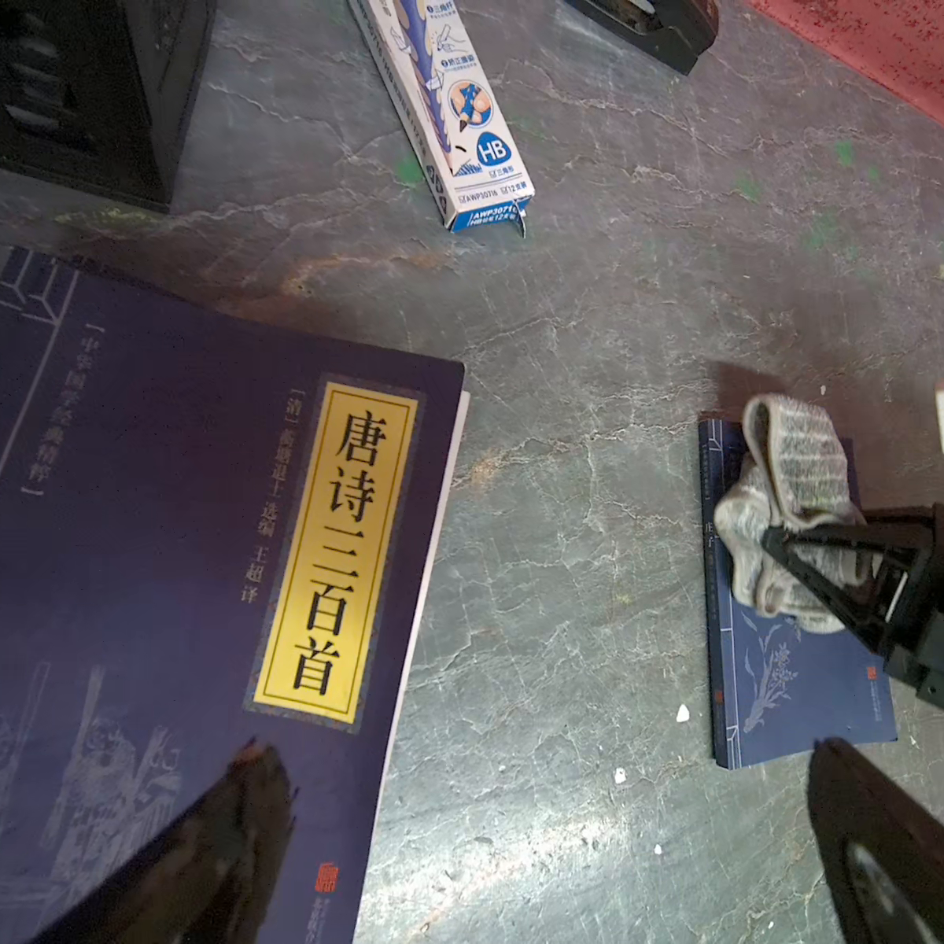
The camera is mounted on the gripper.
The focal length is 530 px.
the larger dark blue book at x=143, y=581 sideways correction ... Left: 0.12 m
fingertip plane to the larger dark blue book at x=143, y=581 ... 0.06 m
finger-to-black stapler at x=662, y=34 gap ... 0.40 m
the grey looped cloth at x=788, y=489 side relative to gripper (left/right) ... Right
jaw tips to the grey looped cloth at x=788, y=489 forward along the tool axis ... 0.20 m
